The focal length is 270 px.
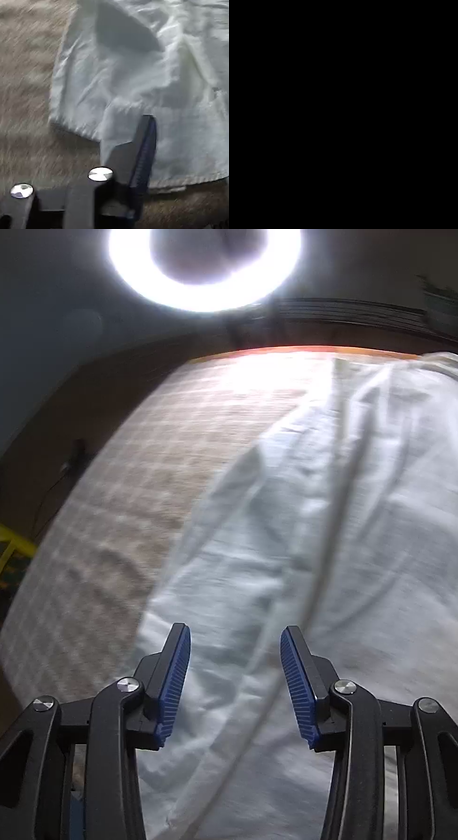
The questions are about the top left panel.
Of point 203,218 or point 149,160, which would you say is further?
point 203,218

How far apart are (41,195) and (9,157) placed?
11.4 cm

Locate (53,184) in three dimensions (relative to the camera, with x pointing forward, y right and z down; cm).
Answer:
(18.1, -4.4, 4.9)

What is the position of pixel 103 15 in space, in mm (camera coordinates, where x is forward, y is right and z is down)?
(244, -13, -93)

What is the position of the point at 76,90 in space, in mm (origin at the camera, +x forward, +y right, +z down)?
(210, -30, -18)

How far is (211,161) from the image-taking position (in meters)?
0.197

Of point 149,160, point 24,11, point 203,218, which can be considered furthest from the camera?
point 24,11

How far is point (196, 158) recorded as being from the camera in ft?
0.650

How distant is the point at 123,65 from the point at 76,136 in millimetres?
72

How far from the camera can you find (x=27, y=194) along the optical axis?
0.268 feet

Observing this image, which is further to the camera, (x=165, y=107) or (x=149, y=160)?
(x=165, y=107)

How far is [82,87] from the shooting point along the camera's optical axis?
0.209m

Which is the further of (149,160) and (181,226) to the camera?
(181,226)

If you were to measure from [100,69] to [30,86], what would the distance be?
0.198 feet

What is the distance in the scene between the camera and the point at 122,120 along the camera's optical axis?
0.199 m

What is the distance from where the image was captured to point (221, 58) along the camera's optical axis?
0.813ft

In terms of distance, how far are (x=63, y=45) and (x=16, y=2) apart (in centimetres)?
8.4

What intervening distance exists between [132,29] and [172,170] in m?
0.134

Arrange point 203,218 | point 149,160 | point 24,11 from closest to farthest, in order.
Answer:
point 149,160 < point 203,218 < point 24,11

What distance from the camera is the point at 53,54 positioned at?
229 millimetres

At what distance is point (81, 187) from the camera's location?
83mm

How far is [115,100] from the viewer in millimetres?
206

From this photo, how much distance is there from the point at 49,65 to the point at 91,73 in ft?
0.131
